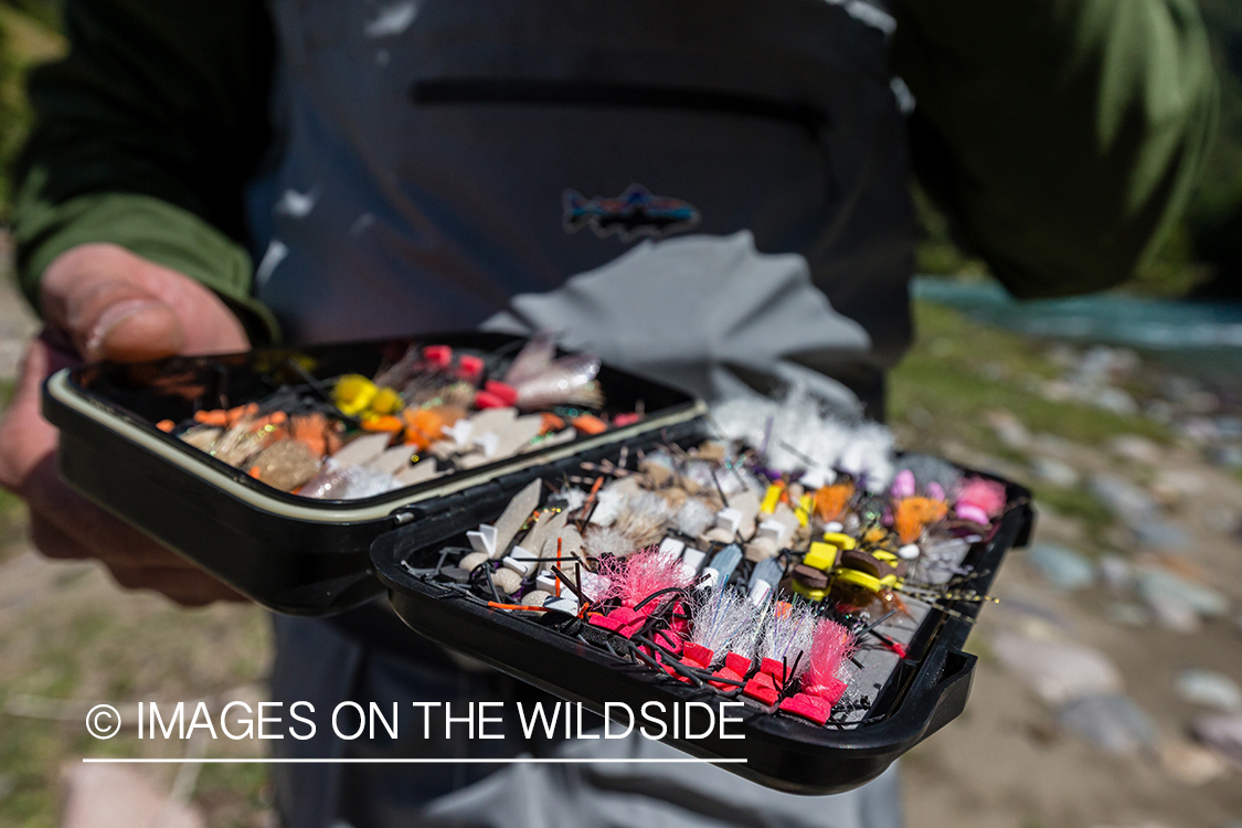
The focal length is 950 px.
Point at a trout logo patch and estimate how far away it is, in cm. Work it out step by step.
Pixel: (628, 213)
Edge pixels: (564, 211), (701, 216)
Apparent size = √((701 − 564)² + (216 − 211)²) = 137 px
Actual size ≈ 4.5 cm
Distance = focal length × actual size / apparent size = 950 × 4.5 / 137 = 31.2 cm
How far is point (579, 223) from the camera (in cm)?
30.8
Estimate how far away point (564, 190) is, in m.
0.31
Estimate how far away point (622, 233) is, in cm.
30.9
